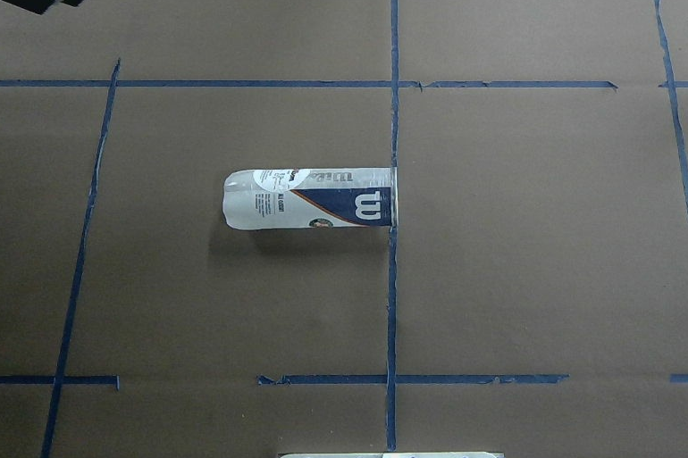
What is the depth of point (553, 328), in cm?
78.4
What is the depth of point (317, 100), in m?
0.89
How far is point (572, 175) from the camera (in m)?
0.85
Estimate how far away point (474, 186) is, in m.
0.85
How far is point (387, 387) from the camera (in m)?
0.75
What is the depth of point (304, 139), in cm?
86.7
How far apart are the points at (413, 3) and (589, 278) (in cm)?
47.1
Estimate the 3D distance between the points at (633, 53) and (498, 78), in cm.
20.8
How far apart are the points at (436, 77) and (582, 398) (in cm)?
46.4
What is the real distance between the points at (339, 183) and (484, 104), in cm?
25.1
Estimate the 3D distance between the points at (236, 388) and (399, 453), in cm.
20.9
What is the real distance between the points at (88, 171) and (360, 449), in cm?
51.1
